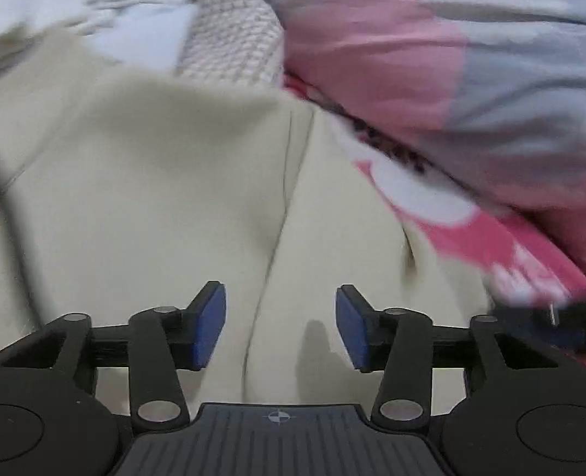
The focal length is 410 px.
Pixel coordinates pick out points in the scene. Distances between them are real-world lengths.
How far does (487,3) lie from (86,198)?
0.294m

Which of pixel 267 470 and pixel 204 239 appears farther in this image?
pixel 204 239

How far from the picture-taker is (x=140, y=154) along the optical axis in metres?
0.217

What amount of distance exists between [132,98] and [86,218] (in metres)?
0.075

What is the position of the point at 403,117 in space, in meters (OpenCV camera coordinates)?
(0.089, -0.095, 0.307)

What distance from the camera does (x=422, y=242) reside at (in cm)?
24.3

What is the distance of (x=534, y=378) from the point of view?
0.214 feet

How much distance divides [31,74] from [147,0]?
0.489ft

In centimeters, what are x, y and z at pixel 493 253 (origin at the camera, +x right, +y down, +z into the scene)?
(16.2, 1.6, 30.3)

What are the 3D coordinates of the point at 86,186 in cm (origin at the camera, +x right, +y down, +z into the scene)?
(-11.2, -2.6, 20.1)

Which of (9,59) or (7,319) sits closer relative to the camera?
(7,319)

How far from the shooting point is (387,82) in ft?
0.962

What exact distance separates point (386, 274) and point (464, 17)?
0.630ft

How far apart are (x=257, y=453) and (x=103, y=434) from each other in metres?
0.025

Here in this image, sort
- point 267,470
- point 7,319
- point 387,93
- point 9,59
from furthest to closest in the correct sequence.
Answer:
point 387,93 → point 9,59 → point 7,319 → point 267,470

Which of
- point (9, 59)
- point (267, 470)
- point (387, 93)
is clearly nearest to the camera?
point (267, 470)

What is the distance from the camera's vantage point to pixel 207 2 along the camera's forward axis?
0.318 meters

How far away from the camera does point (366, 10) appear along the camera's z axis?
0.271 meters

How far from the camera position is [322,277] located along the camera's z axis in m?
0.211

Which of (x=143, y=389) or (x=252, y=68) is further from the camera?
(x=252, y=68)

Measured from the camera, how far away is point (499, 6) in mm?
231

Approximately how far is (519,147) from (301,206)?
0.603ft

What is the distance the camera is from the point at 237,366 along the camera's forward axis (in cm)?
18.4
